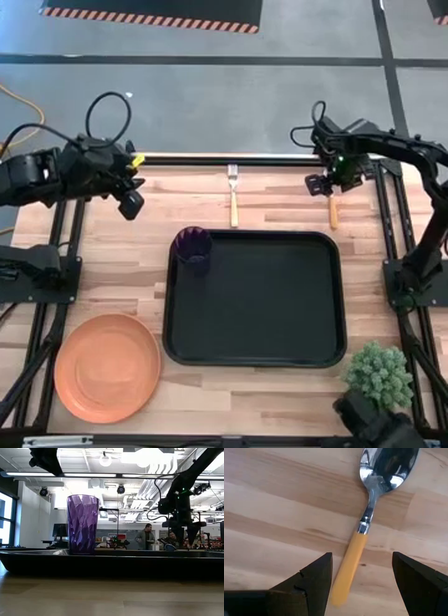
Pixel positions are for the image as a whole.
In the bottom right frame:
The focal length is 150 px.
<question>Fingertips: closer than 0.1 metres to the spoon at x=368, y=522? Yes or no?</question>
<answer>yes</answer>
